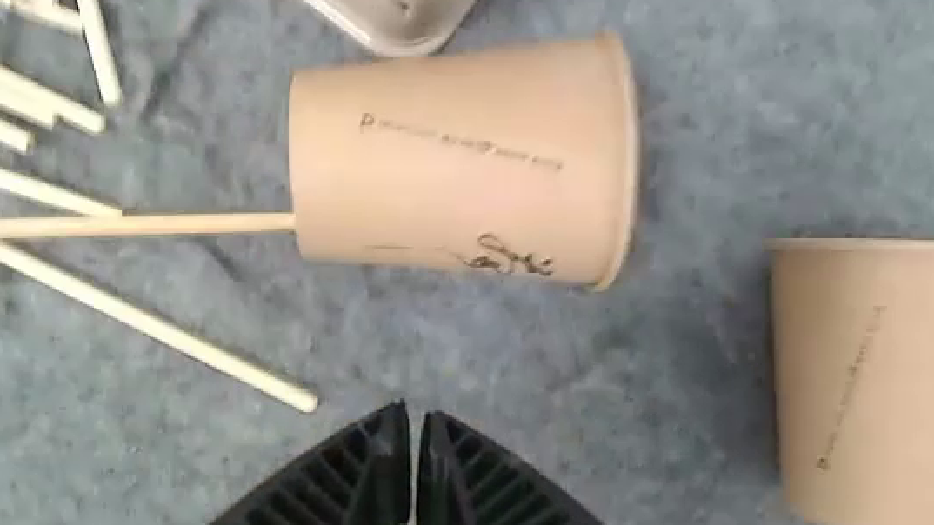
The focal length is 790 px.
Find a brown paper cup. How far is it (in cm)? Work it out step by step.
Position in the image: (480, 160)
Endpoints: (291, 161), (637, 161)
Span in pixels = 637 - 291 = 346 px
Real span: about 8.5 cm
Depth = focal length * real span / span in pixels = 790 * 8.5 / 346 = 19.4 cm
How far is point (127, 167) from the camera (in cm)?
24.2
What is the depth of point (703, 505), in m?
0.27
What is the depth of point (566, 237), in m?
0.20
